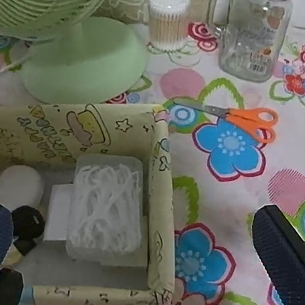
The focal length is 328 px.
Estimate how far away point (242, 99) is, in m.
0.389
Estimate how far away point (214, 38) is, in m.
0.468
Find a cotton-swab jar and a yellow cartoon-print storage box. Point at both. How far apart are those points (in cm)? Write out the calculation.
Cotton-swab jar: pixel (169, 18), depth: about 40.9 cm
Yellow cartoon-print storage box: pixel (158, 180), depth: about 22.3 cm
Offset across the image: about 17.5 cm
Depth offset = 40.9 - 22.3 = 18.6 cm
Distance = sqrt(offset across the image^2 + depth offset^2) = sqrt(17.5^2 + 18.6^2) = 25.5 cm
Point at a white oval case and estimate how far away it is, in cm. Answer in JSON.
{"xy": [20, 186], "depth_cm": 28.5}
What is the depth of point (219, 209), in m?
0.300
